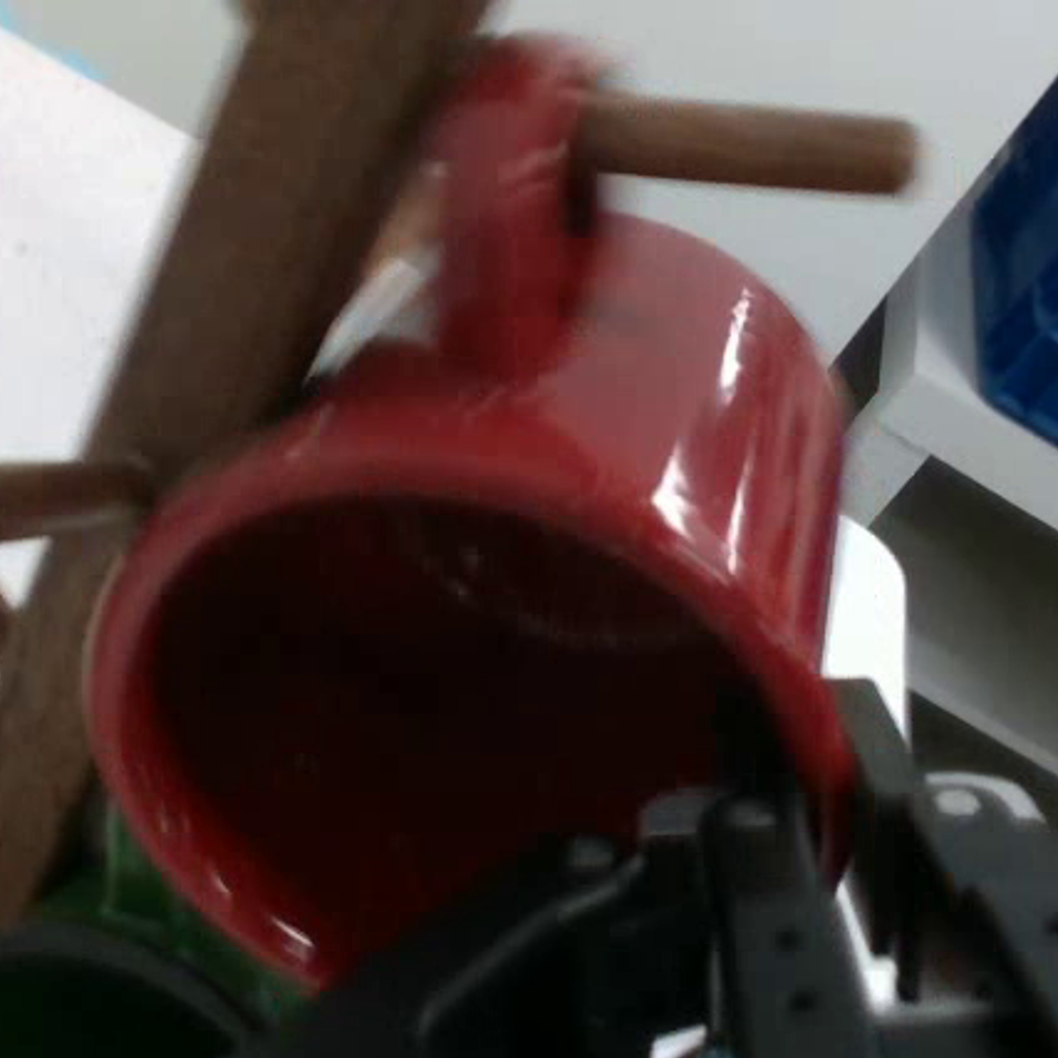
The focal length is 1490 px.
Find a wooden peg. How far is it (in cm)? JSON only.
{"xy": [747, 142], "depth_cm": 16.3}
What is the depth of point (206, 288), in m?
0.18
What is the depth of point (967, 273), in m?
1.29
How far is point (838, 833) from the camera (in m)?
0.16
